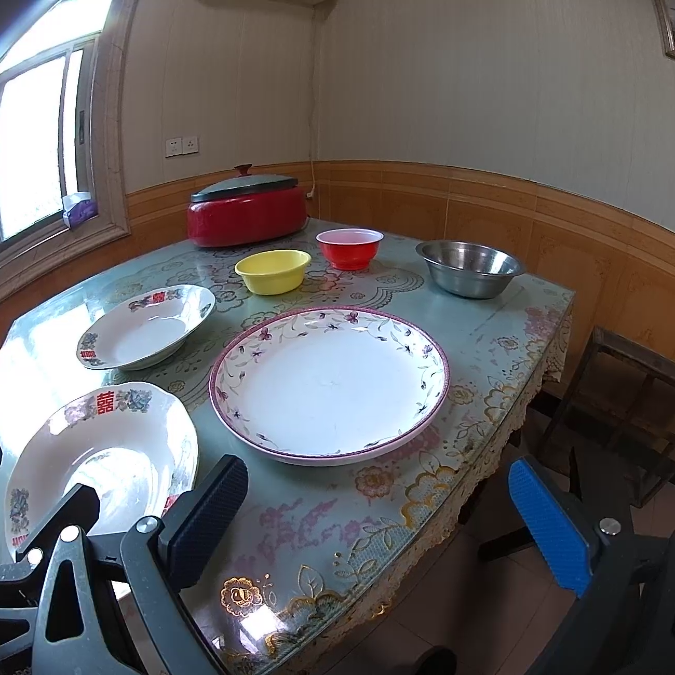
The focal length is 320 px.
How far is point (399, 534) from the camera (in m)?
0.18
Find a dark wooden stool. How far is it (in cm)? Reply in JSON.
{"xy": [645, 395], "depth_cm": 100.1}
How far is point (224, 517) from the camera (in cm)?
8.5
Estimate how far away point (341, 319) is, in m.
0.36
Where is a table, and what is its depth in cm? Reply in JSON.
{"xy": [494, 333], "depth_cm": 38.7}
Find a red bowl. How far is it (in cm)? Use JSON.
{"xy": [350, 248], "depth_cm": 50.4}
